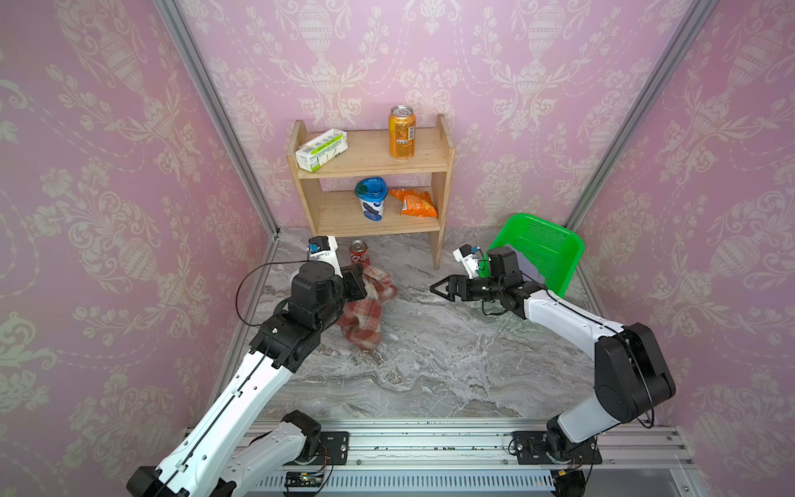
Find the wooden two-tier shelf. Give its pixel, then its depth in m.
(331, 215), 0.973 m
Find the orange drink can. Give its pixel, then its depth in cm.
(402, 125), 70.9 cm
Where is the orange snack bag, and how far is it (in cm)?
(417, 202), 92.3 cm
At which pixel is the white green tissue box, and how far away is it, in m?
(312, 155), 0.731 m
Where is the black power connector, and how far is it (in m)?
(567, 482), 0.725 m
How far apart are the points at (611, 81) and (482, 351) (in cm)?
82.8
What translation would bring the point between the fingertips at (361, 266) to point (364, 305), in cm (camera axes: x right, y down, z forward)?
0.3, 9.4, 3.7
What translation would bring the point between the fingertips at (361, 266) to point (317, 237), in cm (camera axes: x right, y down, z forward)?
-6.7, -5.8, -11.8
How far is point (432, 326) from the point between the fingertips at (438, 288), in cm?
17.2
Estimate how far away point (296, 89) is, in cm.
85.1
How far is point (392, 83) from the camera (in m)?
0.839
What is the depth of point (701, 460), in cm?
72.0
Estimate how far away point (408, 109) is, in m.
0.724
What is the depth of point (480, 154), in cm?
100.9
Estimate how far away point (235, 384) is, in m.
0.439
